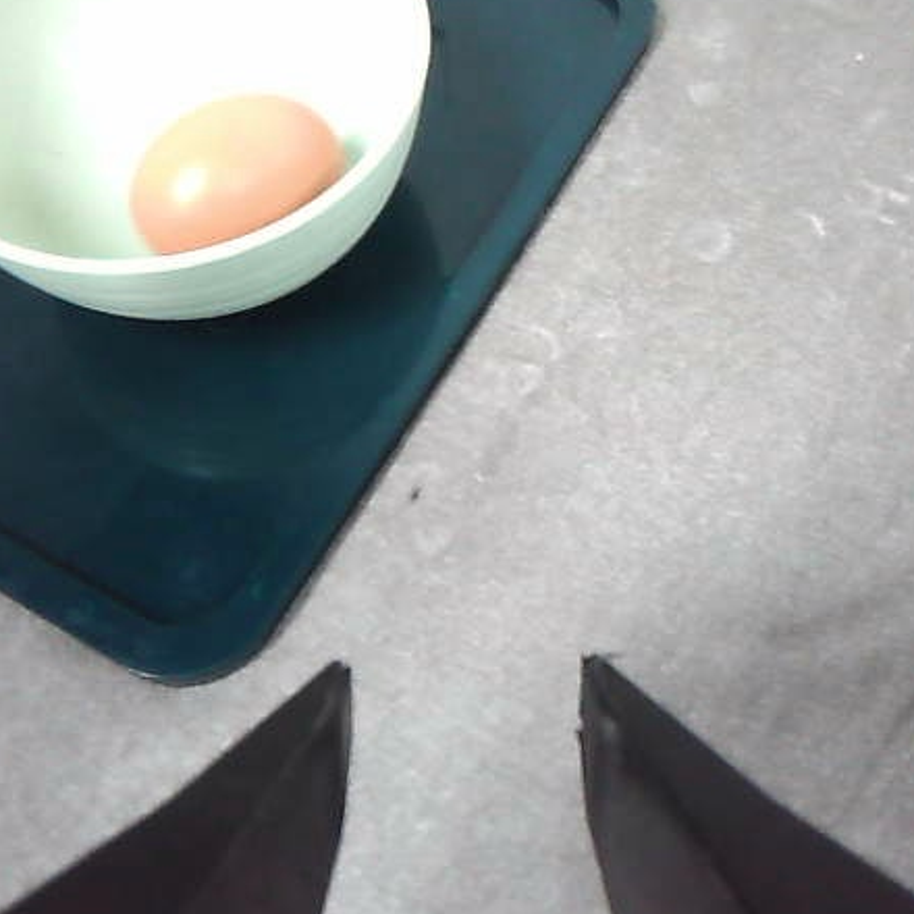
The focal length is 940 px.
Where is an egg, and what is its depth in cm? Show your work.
Pixel: (235, 171)
Opposite edges: (133, 216), (325, 120)
Size in the image = √((325 − 133)² + (216 − 120)²) = 215 px
Actual size ≈ 5.7 cm
Depth = focal length × actual size / size in the image = 940 × 5.7 / 215 = 24.9 cm
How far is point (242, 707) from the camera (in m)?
0.228
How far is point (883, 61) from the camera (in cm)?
30.4
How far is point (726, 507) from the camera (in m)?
0.246
